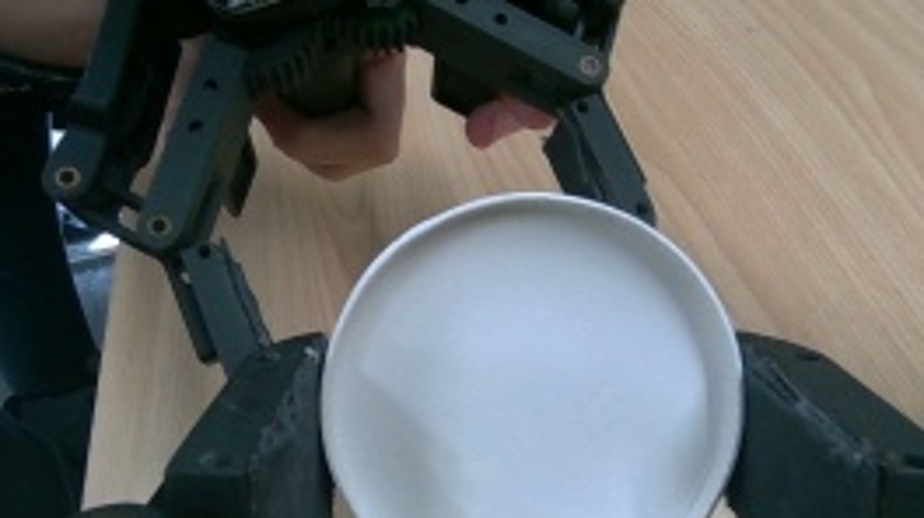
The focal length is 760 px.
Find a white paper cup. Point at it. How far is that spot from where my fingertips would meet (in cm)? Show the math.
Where the fingertips would meet: at (520, 390), depth ~ 11.2 cm
White paper cup: at (530, 372), depth ~ 9.2 cm
Forward = object depth - fingertip depth = 9.2 - 11.2 = -2.0 cm
Right of the fingertips ~ 0.0 cm
Down from the fingertips ~ -0.3 cm
Distance = sqrt(forward**2 + right**2 + down**2) = sqrt((-2.0)**2 + 0.0**2 + (-0.3)**2) = 2.0 cm
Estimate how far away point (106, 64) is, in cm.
16.8
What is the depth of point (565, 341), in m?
0.09
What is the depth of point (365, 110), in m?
0.21
